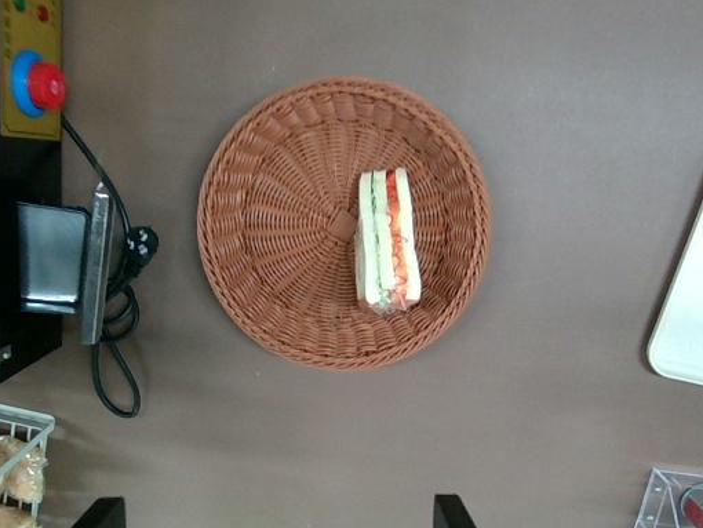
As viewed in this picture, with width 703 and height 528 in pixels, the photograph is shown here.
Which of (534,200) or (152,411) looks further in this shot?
(152,411)

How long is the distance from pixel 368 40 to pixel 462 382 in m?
0.387

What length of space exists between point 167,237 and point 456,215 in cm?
31.4

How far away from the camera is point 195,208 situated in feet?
1.920

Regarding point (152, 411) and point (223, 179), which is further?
point (152, 411)

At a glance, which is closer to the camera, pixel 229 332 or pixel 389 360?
pixel 389 360

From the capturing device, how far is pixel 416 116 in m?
0.518

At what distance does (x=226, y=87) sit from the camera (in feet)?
1.848

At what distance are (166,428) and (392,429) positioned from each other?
0.271m

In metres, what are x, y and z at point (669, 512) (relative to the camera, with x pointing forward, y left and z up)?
(0.644, -0.396, -0.309)

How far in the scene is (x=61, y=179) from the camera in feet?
1.900

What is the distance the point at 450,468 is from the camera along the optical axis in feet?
2.090

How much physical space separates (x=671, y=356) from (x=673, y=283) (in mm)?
87

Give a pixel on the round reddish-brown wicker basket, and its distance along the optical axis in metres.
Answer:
[273, 218], 0.574 metres

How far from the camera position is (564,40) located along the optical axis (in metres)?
0.552

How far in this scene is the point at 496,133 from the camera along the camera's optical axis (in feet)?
1.865

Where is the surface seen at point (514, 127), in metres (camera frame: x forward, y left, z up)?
(0.567, -0.172, 0.143)

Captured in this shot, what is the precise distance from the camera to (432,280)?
57.7cm

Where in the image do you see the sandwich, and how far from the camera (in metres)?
(388,239), 0.502 metres
